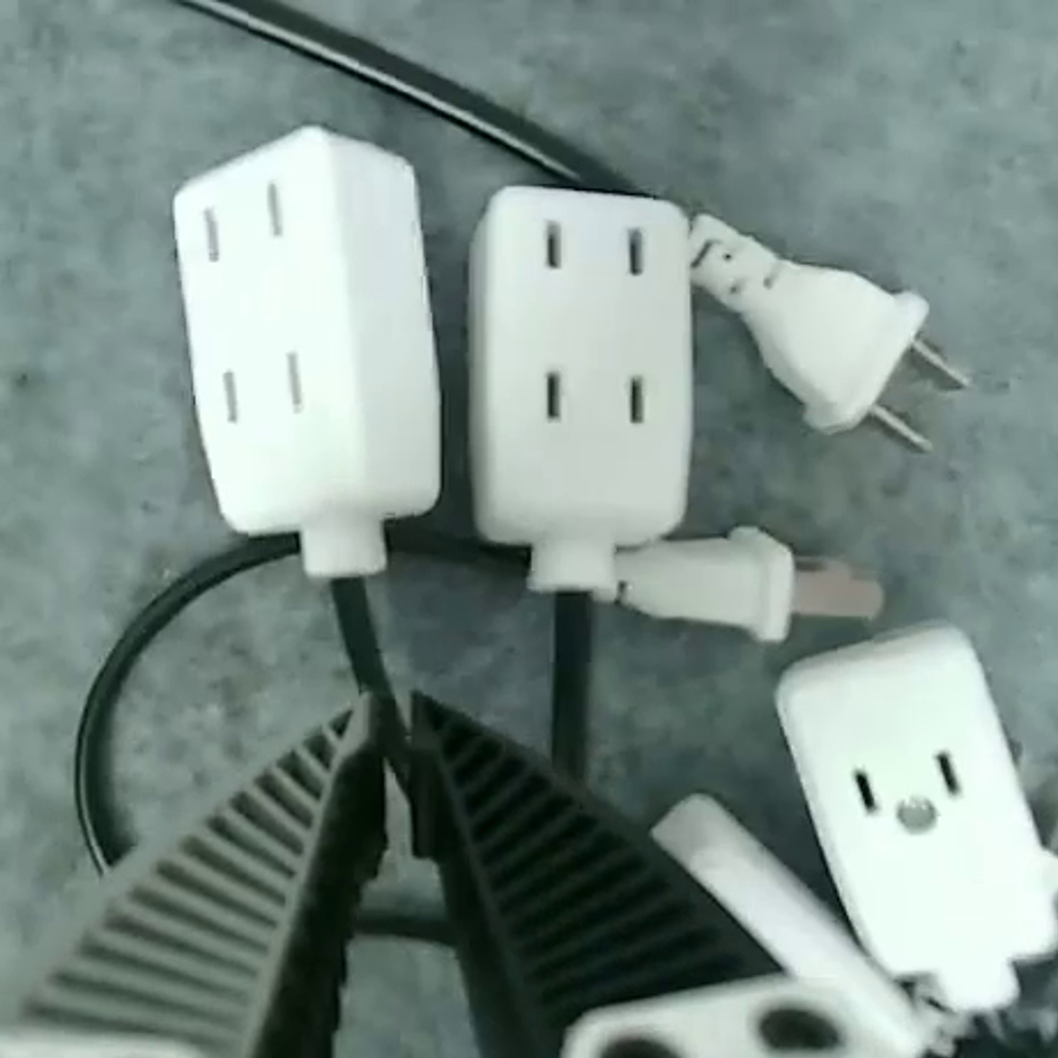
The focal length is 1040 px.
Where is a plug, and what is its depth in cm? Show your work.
Position in the image: (831, 332)
Edge pixels: (796, 395), (842, 272)
Span in pixels = sqrt((842 - 796)^2 + (395 - 272)^2) = 131 px
Physical span ≈ 2.0 cm
Depth = focal length * physical span / span in pixels = 1040 * 2.0 / 131 = 15.9 cm
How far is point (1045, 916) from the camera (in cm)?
16.3
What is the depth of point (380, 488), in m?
0.138
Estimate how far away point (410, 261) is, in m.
0.142
